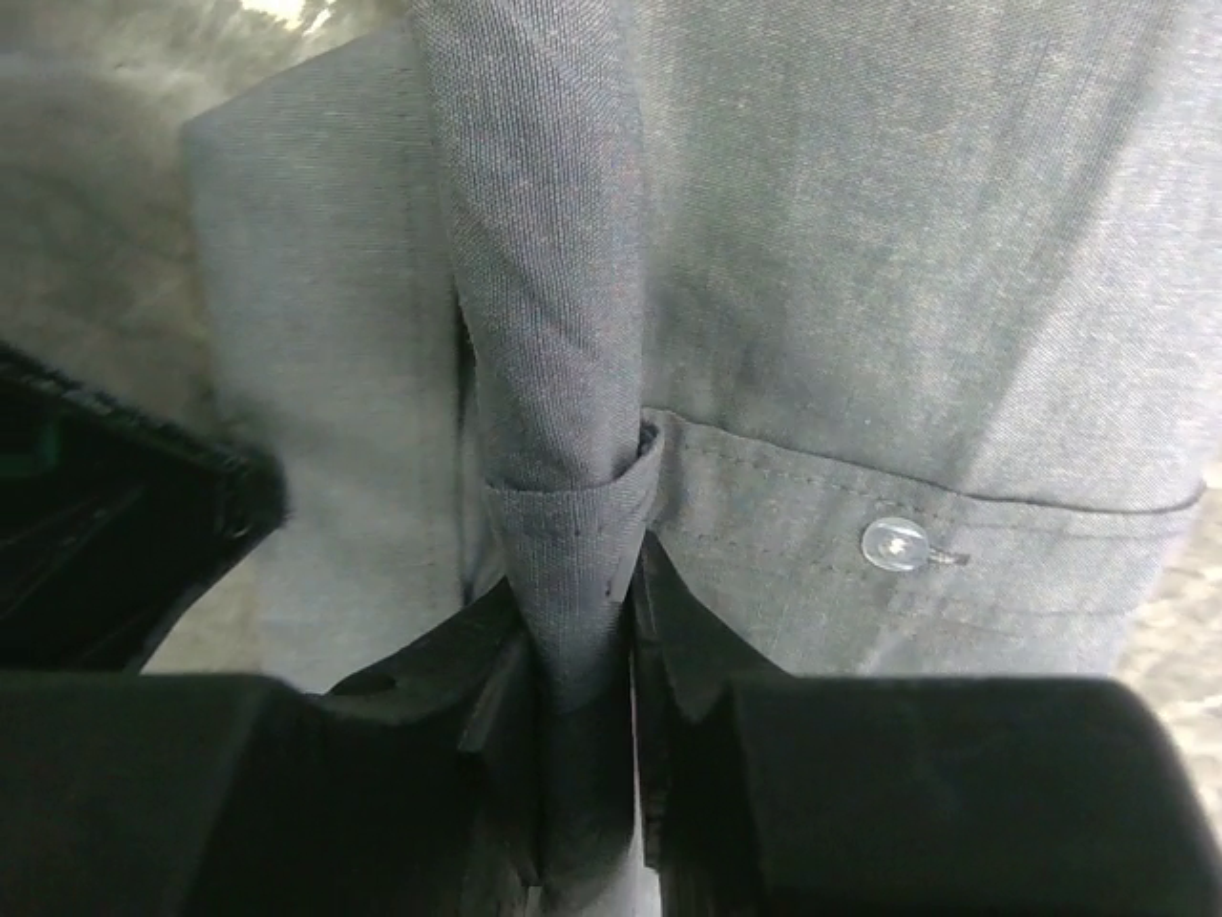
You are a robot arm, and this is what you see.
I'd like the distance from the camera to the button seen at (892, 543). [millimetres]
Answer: It's 160 millimetres away.
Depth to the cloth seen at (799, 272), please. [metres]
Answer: Looks like 0.133 metres.
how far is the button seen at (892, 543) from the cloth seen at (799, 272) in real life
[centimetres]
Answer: I get 6.4 centimetres.
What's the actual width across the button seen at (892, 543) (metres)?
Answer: Somewhere near 0.014 metres.
